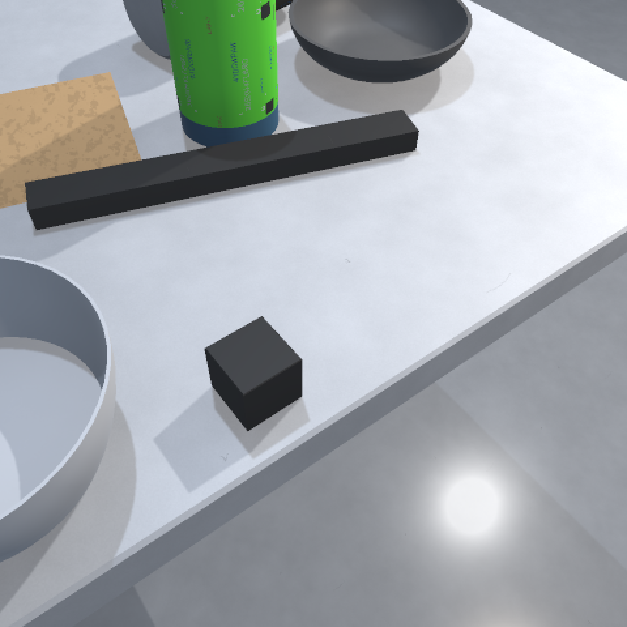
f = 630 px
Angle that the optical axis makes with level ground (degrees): 50°
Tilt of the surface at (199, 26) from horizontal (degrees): 90°
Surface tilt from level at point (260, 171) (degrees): 90°
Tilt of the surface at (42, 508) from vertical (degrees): 10°
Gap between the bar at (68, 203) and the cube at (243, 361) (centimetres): 12 cm
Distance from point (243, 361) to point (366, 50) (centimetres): 30 cm
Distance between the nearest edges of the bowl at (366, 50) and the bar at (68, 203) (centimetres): 3 cm
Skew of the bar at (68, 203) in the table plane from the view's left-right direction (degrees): 19°
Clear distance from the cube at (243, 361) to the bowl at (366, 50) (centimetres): 21 cm
